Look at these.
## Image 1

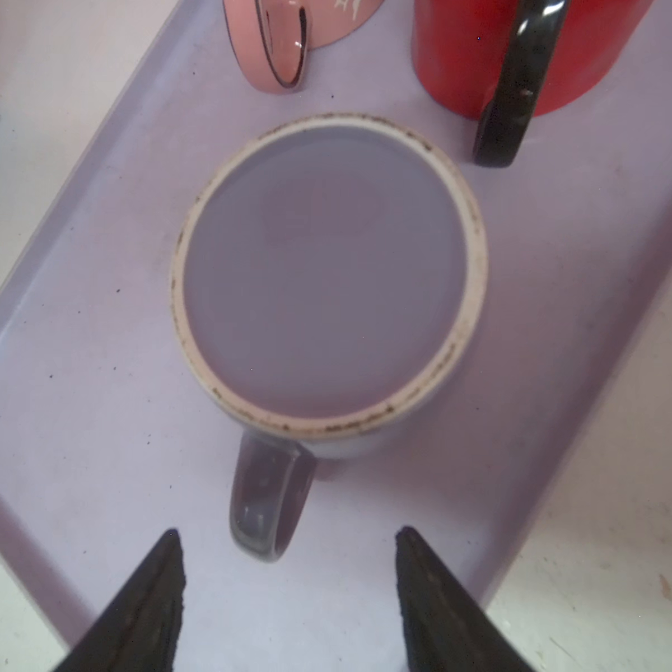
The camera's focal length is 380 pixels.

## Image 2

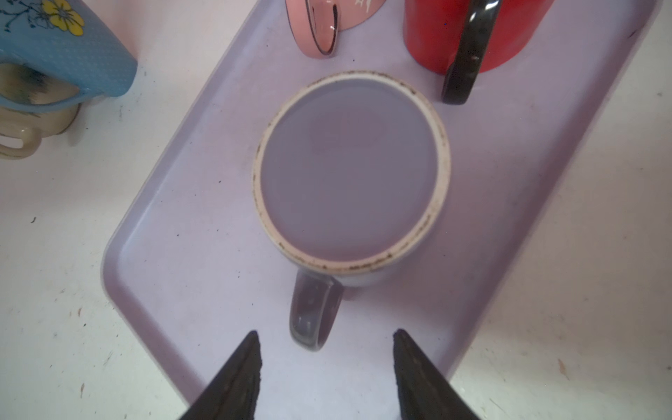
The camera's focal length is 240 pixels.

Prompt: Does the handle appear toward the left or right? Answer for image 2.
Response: right

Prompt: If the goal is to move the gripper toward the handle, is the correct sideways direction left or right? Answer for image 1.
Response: right

